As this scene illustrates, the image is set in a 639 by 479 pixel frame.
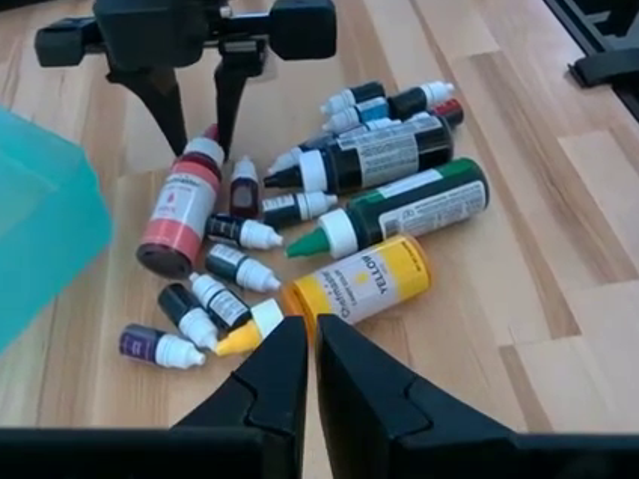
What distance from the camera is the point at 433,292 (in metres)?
0.285

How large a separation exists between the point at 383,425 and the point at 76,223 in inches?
11.01

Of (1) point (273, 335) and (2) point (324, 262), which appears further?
(2) point (324, 262)

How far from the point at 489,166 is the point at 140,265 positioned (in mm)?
238

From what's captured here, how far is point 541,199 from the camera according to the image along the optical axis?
318 millimetres

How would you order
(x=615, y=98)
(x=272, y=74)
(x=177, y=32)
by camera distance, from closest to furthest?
(x=177, y=32) → (x=615, y=98) → (x=272, y=74)

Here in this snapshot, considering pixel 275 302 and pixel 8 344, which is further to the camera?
pixel 8 344

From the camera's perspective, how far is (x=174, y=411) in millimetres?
252

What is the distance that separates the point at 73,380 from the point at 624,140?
377 mm

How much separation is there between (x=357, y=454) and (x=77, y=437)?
4.8cm

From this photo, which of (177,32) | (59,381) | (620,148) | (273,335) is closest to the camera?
(273,335)

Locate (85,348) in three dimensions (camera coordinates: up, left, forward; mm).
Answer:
(-65, 140, 276)

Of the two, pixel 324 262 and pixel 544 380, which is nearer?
pixel 544 380

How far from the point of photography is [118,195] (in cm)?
34.5

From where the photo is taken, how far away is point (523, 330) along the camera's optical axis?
26.9 cm

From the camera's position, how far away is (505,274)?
289 millimetres

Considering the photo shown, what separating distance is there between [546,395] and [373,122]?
0.199 m

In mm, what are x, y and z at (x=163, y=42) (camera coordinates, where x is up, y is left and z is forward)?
(98, 78, 240)

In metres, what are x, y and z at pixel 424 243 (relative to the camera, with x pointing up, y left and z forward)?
(-0.003, -0.062, 0.305)

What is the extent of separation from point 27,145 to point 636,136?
0.411 metres

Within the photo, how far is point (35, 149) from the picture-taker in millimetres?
318

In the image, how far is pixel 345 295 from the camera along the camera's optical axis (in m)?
0.251

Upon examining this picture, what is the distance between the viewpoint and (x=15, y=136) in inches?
12.83
